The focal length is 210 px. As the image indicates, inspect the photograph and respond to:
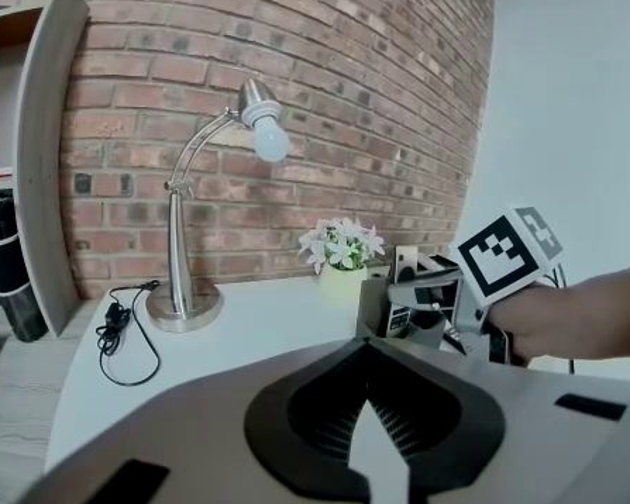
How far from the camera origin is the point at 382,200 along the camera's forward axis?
2.129 ft

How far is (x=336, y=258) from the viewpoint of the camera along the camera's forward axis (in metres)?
0.46

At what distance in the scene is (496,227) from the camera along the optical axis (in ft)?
0.42

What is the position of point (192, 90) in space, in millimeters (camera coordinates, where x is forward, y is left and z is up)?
(350, 264, 313)

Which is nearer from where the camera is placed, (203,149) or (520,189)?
(203,149)

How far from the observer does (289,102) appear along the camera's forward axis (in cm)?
43.2

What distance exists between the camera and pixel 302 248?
21.40 inches

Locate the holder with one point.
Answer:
(377, 304)

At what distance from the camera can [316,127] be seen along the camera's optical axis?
480mm

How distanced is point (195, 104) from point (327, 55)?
0.33 meters

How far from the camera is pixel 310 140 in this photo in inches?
19.22

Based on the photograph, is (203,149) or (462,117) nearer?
(203,149)

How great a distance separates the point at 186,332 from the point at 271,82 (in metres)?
0.53

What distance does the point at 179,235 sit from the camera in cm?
36.9

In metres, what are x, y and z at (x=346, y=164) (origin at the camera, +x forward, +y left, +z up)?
(0.550, -0.079, 0.242)

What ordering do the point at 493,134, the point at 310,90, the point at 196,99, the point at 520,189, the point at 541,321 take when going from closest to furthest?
the point at 541,321
the point at 196,99
the point at 310,90
the point at 520,189
the point at 493,134

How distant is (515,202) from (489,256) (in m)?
0.92

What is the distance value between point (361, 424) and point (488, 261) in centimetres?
26.7
